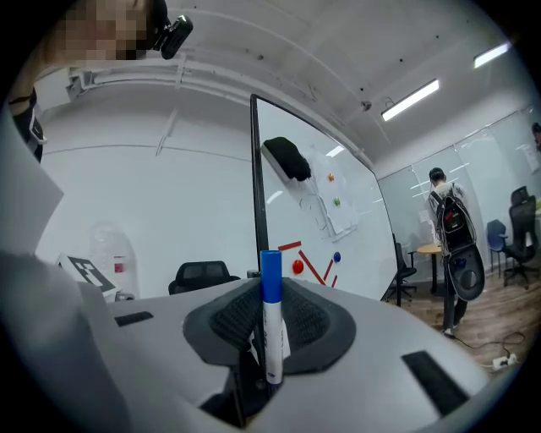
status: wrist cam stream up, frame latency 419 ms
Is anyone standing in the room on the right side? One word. Yes
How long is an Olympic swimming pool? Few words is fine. 50 metres long
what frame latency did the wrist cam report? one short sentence The wrist cam reported a frame latency of 419 ms.
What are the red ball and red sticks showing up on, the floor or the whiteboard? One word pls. Whiteboard
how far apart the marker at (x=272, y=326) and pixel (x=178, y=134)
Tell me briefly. Roughly 66.6 inches in a straight line.
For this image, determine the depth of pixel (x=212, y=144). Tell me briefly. 48.6 inches from the camera.
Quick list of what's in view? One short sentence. I see a blue and white marker, a gripper, a whiteboard, office chairs, ceiling lights and a person wearing a backpack.
